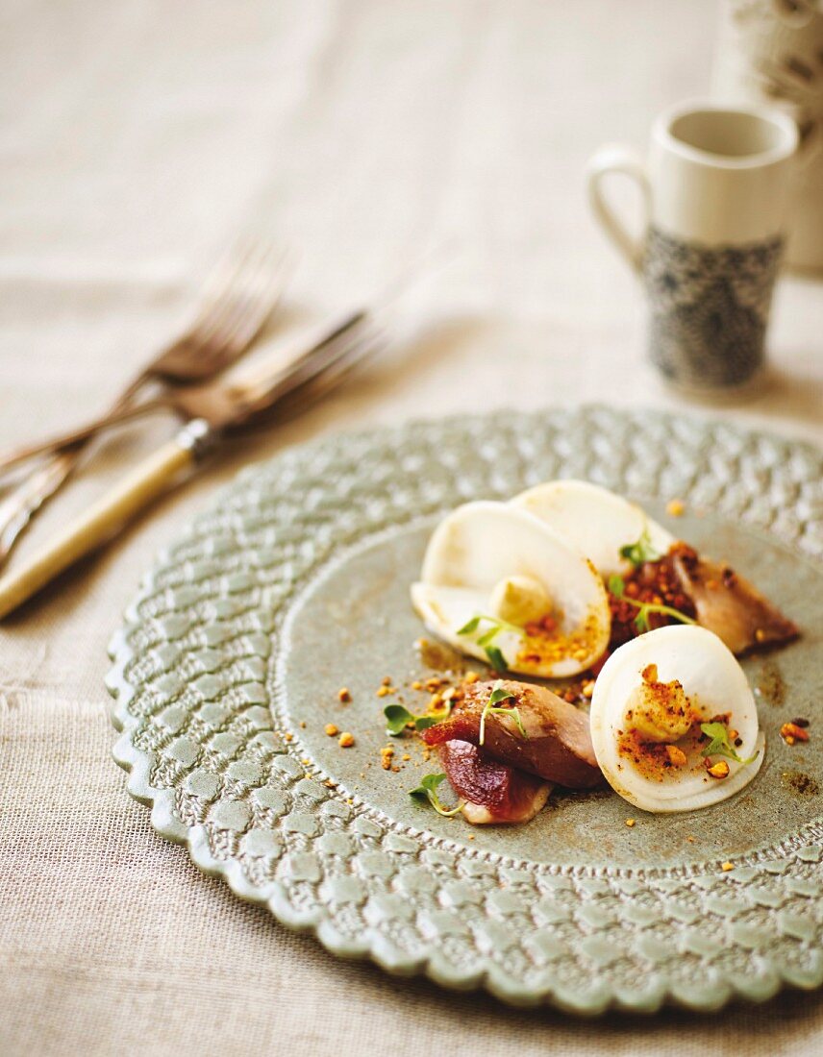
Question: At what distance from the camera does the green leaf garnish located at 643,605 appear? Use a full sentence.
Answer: The picture puts the green leaf garnish located at 643,605 at a depth of 51.4 cm.

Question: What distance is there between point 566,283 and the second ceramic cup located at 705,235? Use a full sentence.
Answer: The distance from point 566,283 to the second ceramic cup located at 705,235 is 11.7 cm.

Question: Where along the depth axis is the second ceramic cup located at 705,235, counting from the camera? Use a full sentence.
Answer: From where the picture was taken, the second ceramic cup located at 705,235 is about 60.9 cm away.

